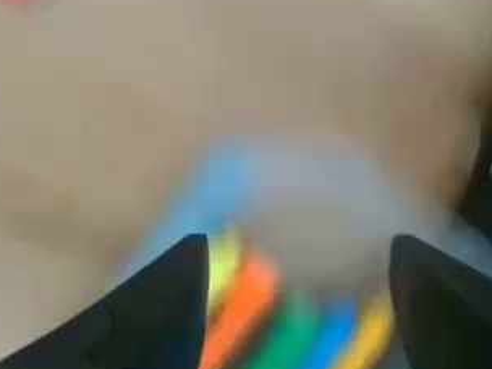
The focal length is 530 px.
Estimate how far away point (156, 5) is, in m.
0.190
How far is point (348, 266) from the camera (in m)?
0.245
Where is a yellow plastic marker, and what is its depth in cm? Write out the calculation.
Position in the image: (222, 245)
Edge pixels: (224, 232), (224, 296)
Size in pixels = 296 - 232 = 64 px
Physical size ≈ 2.7 cm
Distance from the camera = focal length × physical size / size in pixels = 530 × 2.7 / 64 = 22.4 cm
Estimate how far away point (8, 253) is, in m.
0.194
